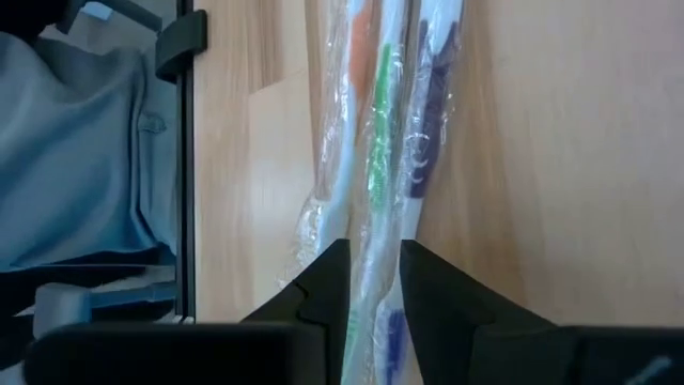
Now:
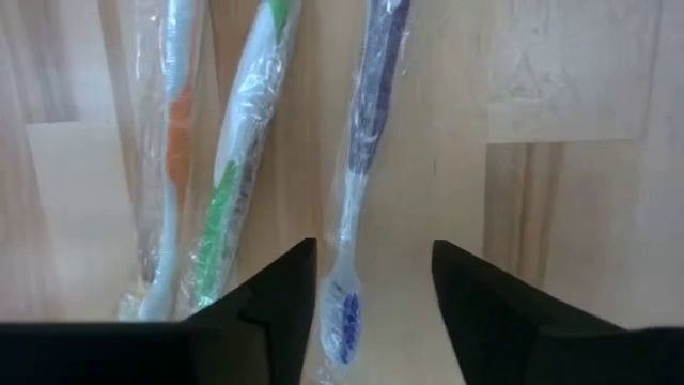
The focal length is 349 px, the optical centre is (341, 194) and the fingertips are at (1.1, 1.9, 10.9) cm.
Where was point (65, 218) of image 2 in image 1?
[265, 167]
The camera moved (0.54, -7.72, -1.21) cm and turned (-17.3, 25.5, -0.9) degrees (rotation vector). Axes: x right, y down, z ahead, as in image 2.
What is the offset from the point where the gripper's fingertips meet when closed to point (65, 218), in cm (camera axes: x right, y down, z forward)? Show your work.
In image 1: (265, 167)
Lens distortion: small
With the camera's turn undone = (265, 167) rotated by (17.3, -25.5, 0.9) degrees = (54, 28)
Shift in y = 28 - 218 = -190 px
Pixels from centre = 28 - 194 = -166 px
Depth = (focal length × move down - pixels from centre × move ahead) / shift = (349 × (-7.72) - (-166) × (-1.21)) / (-190) = (-2694.28 - 200.86) / (-190) = -2895.14 / (-190) = 15.2 cm
Right of the camera ≈ -12.2 cm
Down from the camera ≈ 1.1 cm
From the fingertips = (right, down, depth) - fingertips = (-12.2, 1.1, 15.2) - (1.1, 1.9, 10.9) = (-13.3, -0.8, 4.3) cm
Between the fingers? no
